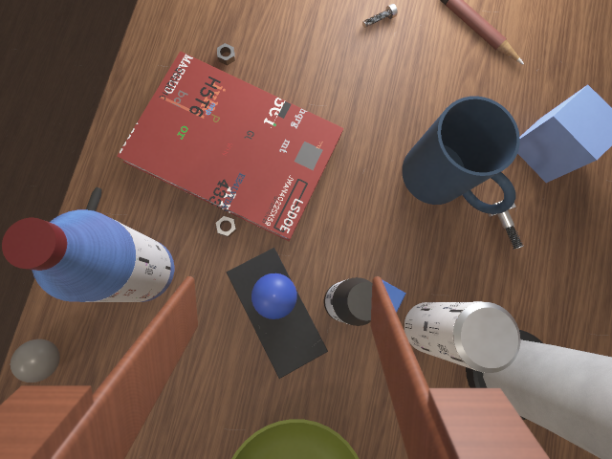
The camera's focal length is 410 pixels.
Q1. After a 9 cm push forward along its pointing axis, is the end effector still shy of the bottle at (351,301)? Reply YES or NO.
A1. YES

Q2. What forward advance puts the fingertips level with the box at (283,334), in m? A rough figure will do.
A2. 0.23 m

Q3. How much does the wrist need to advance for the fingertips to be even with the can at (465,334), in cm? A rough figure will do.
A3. 15 cm

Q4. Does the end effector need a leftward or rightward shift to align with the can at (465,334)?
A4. Right

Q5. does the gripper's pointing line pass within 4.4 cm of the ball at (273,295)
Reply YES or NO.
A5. NO

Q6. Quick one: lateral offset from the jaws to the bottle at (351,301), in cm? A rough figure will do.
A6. 4 cm right

